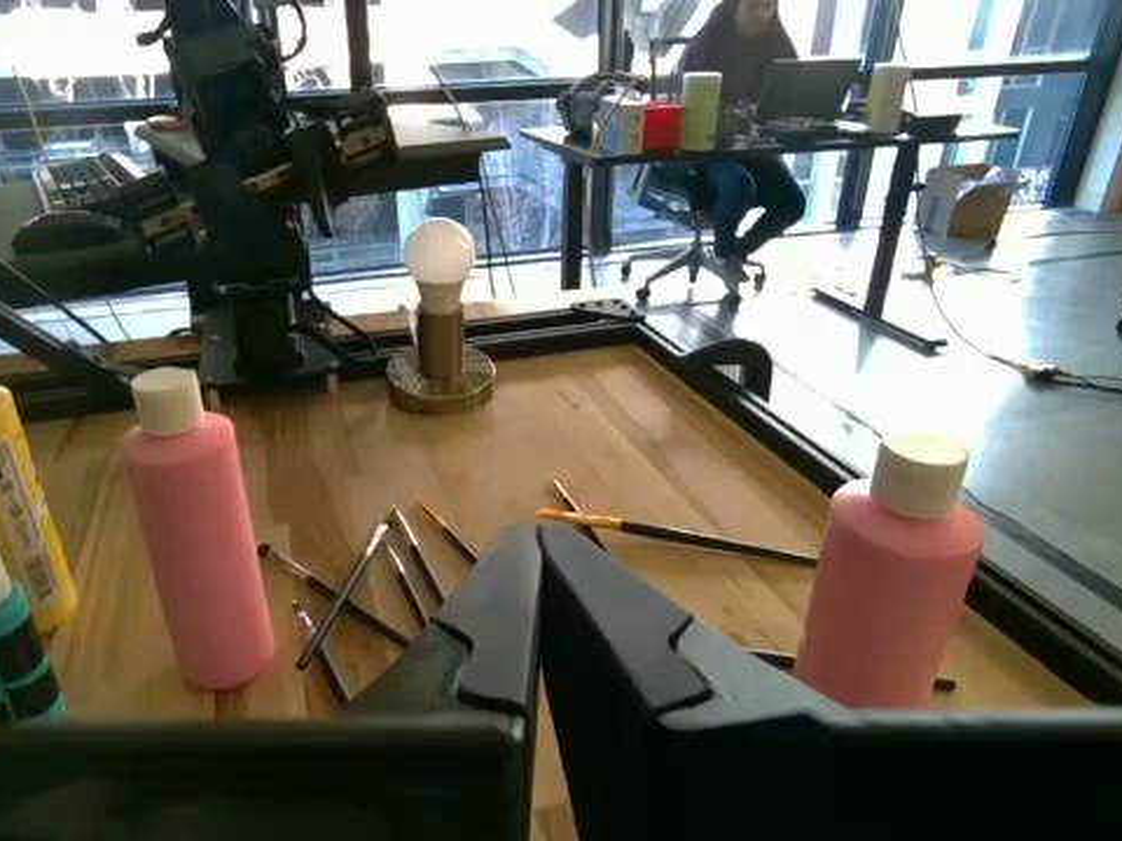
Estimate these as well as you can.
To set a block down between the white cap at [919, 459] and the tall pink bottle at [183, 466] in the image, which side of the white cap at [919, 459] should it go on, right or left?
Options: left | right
left
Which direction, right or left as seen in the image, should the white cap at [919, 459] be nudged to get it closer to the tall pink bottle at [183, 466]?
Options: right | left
left
